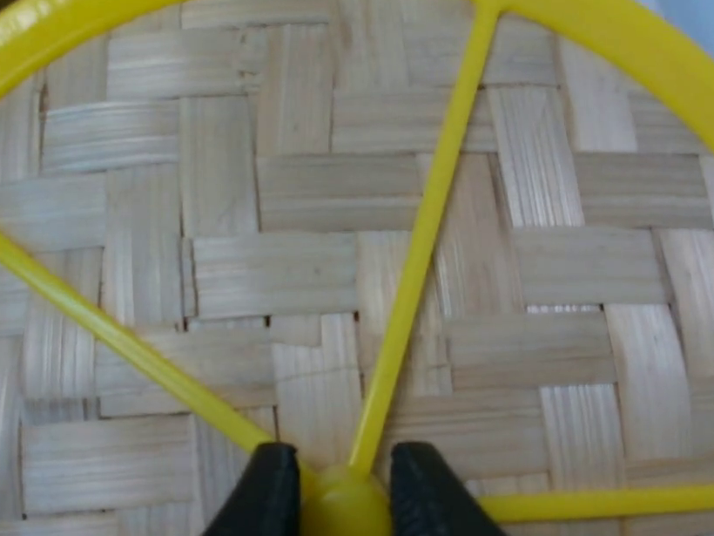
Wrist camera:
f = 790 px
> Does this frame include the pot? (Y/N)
N
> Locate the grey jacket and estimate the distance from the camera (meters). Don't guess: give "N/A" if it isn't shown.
N/A
